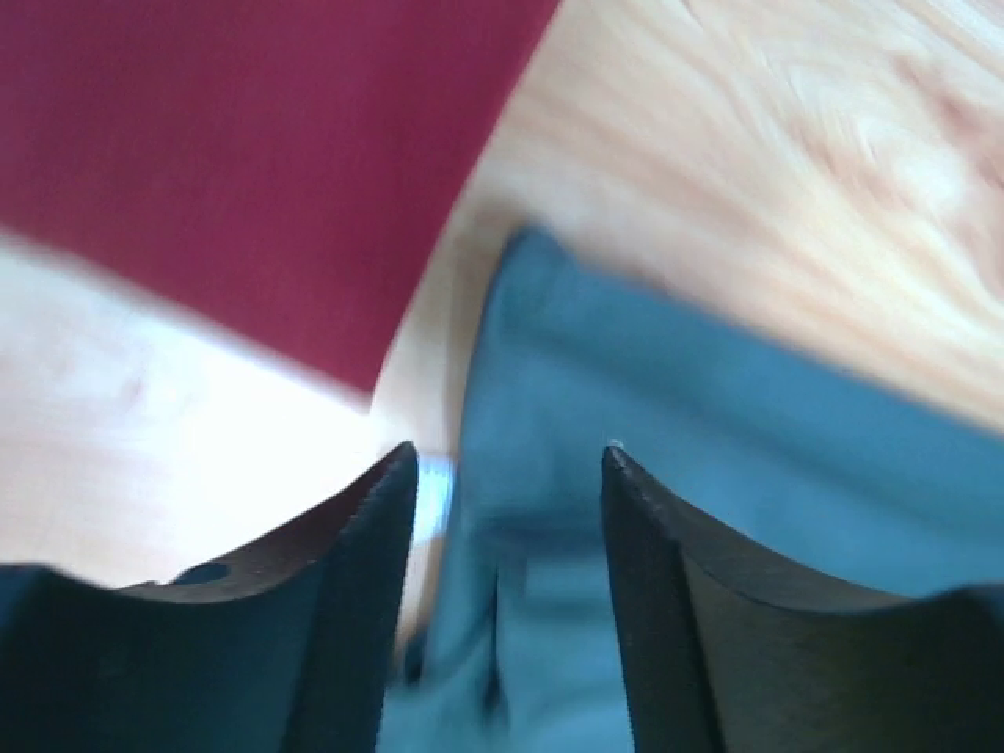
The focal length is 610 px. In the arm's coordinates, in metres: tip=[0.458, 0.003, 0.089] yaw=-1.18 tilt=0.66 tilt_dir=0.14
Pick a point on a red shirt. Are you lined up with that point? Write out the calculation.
Red shirt: at (269, 141)
Where the gripper would land if it went straight down: (473, 396)
Gap right in the image ≈ -0.055 m
Gap up in the image ≈ 0.077 m
Image right, in the arm's axes = (cos(yaw), sin(yaw)) = (cos(-1.18), sin(-1.18)) = (0.381, -0.925)
Image up, in the arm's axes = (-sin(yaw), cos(yaw)) = (0.925, 0.381)
Move = gap right · image right + gap up · image up = -0.055 · (0.381, -0.925) + 0.077 · (0.925, 0.381) = (0.050, 0.080) m
Goal = tip + move = (0.458, 0.003) + (0.050, 0.080) = (0.508, 0.083) m
Distance to move = √(0.050² + 0.080²) = 0.094 m
Lined up (within 0.02 m)? 0.094 ≥ 0.02, so no
